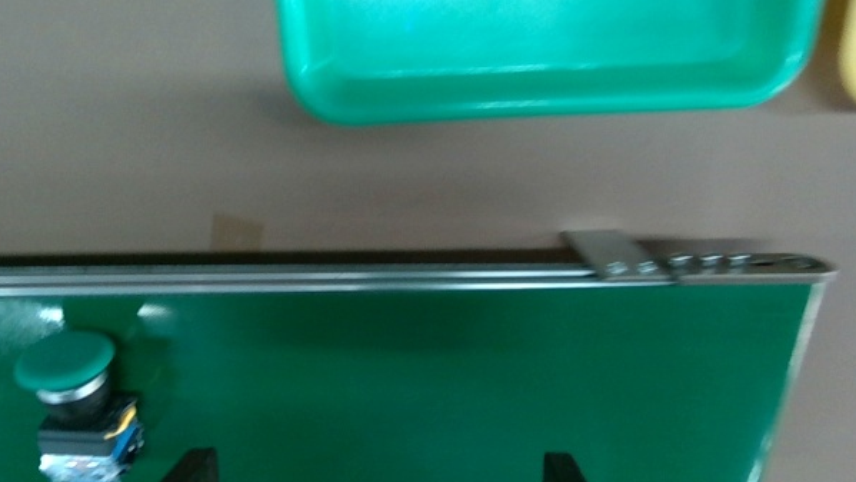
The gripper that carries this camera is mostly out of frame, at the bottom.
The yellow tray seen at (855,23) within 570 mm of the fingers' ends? yes
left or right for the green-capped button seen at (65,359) left
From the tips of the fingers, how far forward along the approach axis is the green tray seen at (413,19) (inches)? 5.3 in
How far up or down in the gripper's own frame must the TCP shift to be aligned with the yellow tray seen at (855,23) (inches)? 6.3 in up
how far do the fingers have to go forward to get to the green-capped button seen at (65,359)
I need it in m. 0.098 m
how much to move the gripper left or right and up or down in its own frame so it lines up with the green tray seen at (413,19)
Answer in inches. 0.3 in right and 6.7 in up
